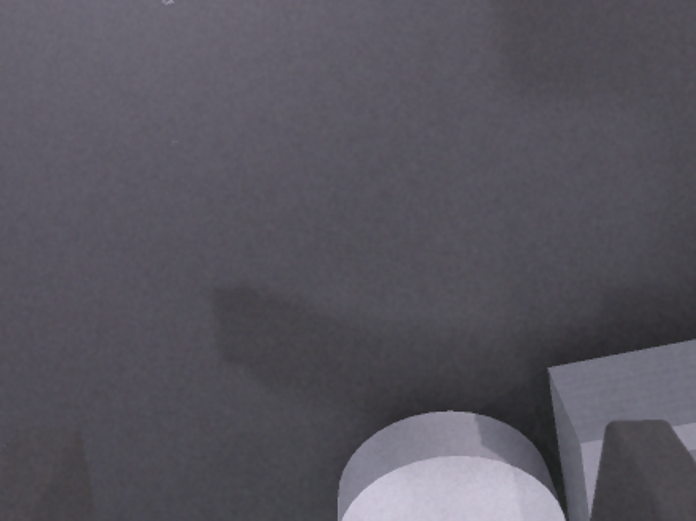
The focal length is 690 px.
(1) What is the depth value of pixel (309, 81)?
A: 6 inches B: 3 inches C: 9 inches
Solution: A
(2) Looking at this photo, what's the depth of the cap at (449, 518)?
A: 4 inches B: 7 inches
Solution: B
(3) Say the depth of pixel (22, 418).
A: 4 inches B: 7 inches
Solution: B
(4) Find the distance between pixel (309, 81) and pixel (414, 444).
A: 1 inch B: 4 inches C: 2 inches
Solution: B
(5) Figure out whether pixel (164, 498) or pixel (550, 186) is nearer the camera.
A: pixel (164, 498) B: pixel (550, 186)
Solution: B
(6) What's the depth to pixel (259, 306)? Give it in inches. Roughly is fine.
Solution: 7 inches.
